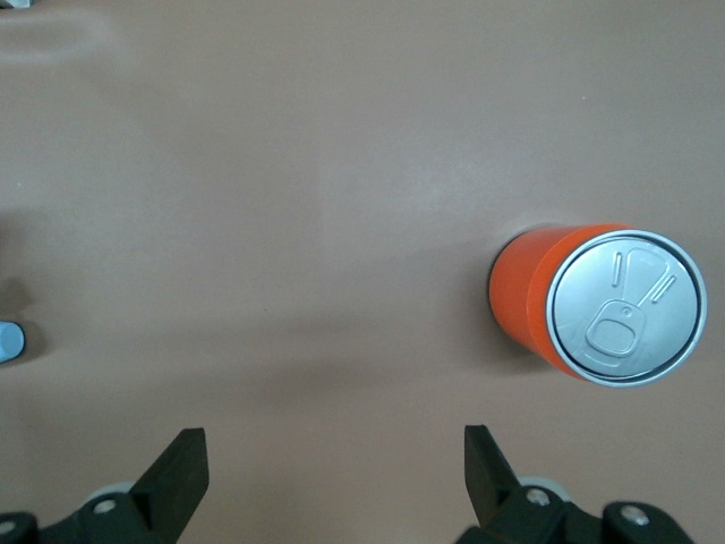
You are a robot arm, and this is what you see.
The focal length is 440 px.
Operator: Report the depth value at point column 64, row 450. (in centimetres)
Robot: About 69.6cm.
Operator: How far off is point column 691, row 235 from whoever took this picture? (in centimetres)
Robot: About 63.6cm.
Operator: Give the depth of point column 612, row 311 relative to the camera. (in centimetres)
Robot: About 45.2cm.
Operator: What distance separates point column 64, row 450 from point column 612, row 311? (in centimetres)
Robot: About 81.6cm.
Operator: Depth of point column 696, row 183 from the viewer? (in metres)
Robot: About 0.629m.
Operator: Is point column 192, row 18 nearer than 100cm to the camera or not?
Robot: Yes.
